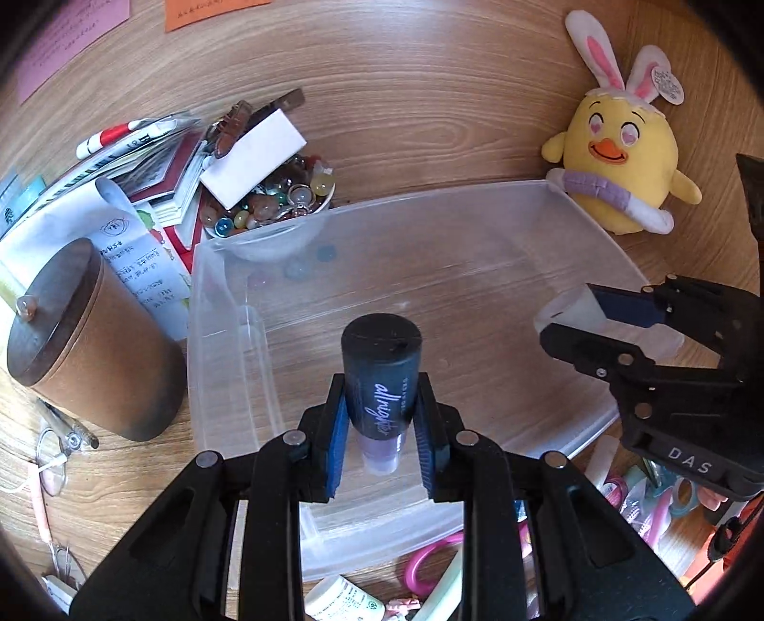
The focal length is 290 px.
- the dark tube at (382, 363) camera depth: 8 cm.
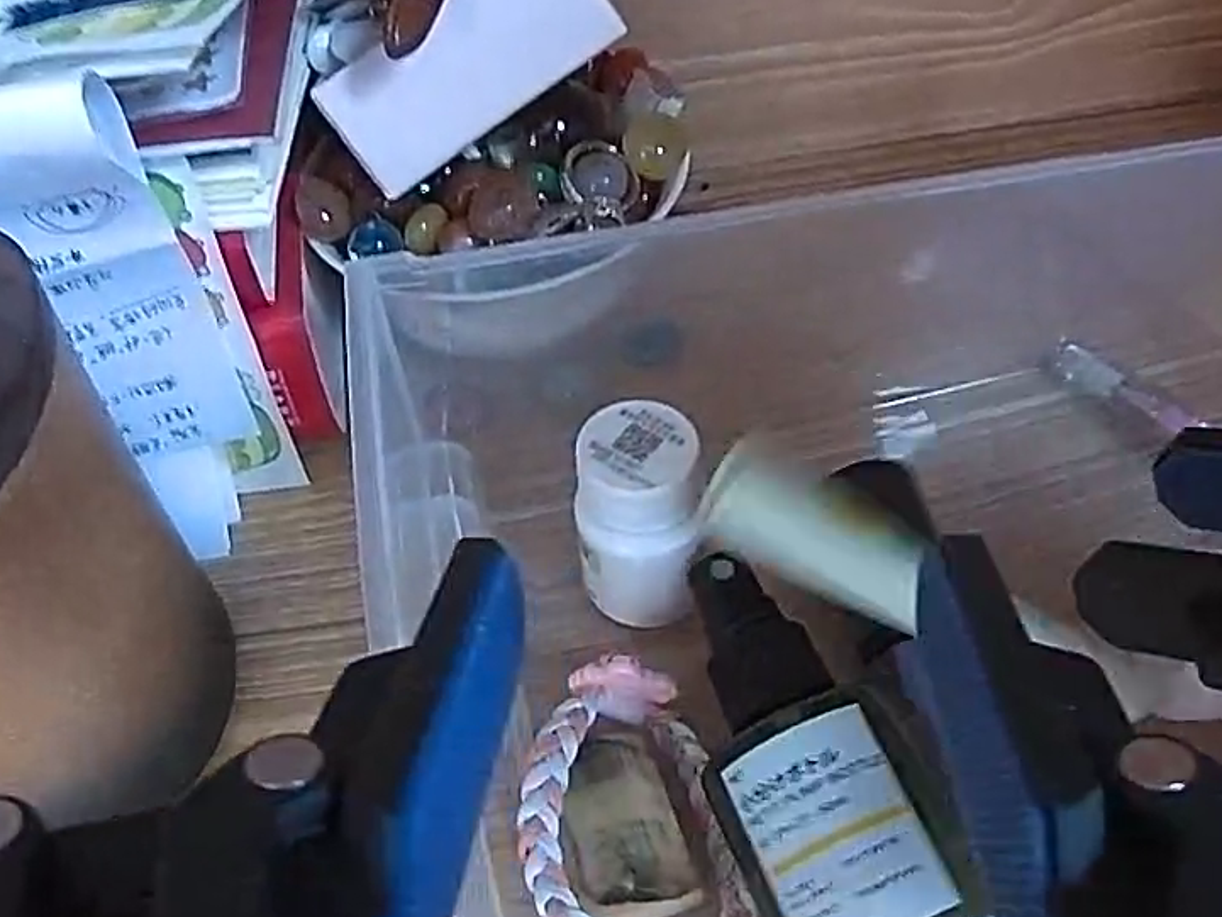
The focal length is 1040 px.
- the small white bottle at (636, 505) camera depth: 20 cm.
